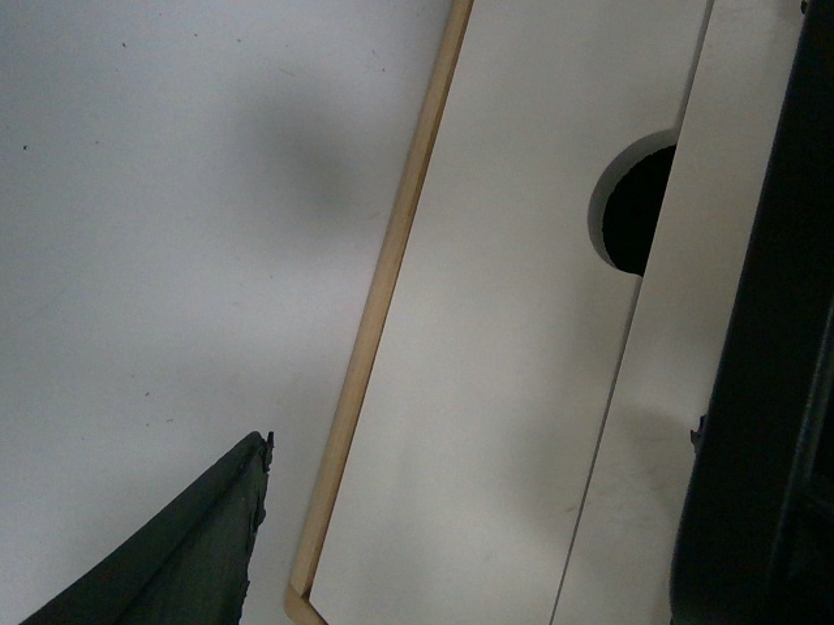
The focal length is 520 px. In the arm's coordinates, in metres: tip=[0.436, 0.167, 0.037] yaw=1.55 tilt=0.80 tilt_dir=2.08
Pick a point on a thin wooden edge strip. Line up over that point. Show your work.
Thin wooden edge strip: pixel (392, 253)
Going straight down, the gripper lands at: (211, 336)
Gap right in the image ≈ 0.074 m
Gap up in the image ≈ 0.031 m
Image right, in the arm's axes = (cos(yaw), sin(yaw)) = (cos(1.55), sin(1.55)) = (0.021, 1.000)
Image up, in the arm's axes = (-sin(yaw), cos(yaw)) = (-1.000, 0.021)
Move = gap right × image right + gap up × image up = 0.074 × (0.021, 1.000) + 0.031 × (-1.000, 0.021) = (-0.029, 0.075) m
Target = tip + move = (0.436, 0.167) + (-0.029, 0.075) = (0.407, 0.242) m
Distance to move = √((-0.029)² + 0.075²) = 0.080 m
Lined up to begin with (within 0.02 m)? 0.080 ≥ 0.02, so no
